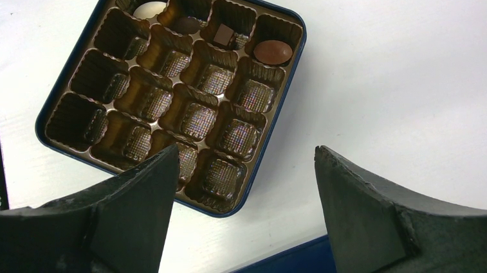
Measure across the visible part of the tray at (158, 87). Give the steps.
Actual span: about 18.4 cm
Opposite edges: (78, 40), (274, 123)
Span in the image = sqrt((274 - 78)^2 + (123 - 40)^2) = 213 px
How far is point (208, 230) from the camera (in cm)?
26.2
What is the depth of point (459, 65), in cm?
28.4
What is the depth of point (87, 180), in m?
0.273
